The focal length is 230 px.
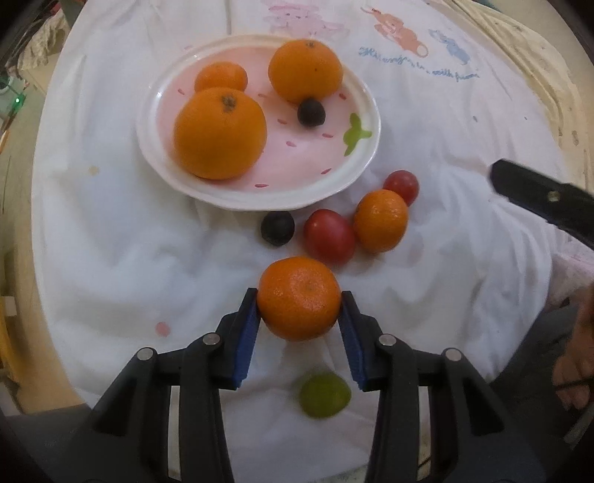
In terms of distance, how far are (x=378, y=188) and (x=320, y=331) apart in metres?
0.126

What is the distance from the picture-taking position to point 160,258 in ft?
0.427

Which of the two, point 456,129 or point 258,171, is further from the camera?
point 456,129

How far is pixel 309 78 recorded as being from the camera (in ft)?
0.484

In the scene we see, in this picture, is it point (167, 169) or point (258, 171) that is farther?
point (258, 171)

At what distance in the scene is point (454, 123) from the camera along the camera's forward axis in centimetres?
20.8

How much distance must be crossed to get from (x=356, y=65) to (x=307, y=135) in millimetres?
120

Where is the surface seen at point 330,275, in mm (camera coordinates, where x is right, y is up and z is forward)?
(16, -18, 111)

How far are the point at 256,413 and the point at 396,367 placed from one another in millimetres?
109

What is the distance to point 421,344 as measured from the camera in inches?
5.62

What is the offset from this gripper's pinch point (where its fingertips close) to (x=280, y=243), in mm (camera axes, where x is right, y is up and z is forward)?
(-12, 32, 17)

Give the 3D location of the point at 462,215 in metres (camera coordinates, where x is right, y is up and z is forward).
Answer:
(0.158, 0.022, 0.179)

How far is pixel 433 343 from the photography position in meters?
0.142

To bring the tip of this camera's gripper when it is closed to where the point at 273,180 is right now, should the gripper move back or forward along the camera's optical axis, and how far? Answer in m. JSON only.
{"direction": "forward", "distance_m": 0.028}

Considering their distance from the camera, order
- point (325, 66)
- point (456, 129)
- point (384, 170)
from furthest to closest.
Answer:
point (456, 129) > point (384, 170) > point (325, 66)

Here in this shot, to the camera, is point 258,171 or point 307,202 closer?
point 307,202

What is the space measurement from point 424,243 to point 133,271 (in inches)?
8.60

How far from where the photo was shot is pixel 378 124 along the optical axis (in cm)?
16.7

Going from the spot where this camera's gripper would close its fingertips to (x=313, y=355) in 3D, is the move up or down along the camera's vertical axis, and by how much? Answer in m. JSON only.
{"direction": "down", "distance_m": 0.040}

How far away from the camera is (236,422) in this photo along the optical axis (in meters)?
0.111

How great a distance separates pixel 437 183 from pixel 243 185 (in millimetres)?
174

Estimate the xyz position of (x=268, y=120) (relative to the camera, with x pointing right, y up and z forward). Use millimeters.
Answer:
(-25, 99, 174)

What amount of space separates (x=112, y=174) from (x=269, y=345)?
6.53 inches

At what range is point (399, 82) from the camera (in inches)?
7.90

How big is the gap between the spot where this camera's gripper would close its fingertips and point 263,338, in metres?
0.035

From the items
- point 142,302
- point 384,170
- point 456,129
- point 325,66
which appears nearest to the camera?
point 142,302

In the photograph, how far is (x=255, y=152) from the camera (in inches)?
5.20
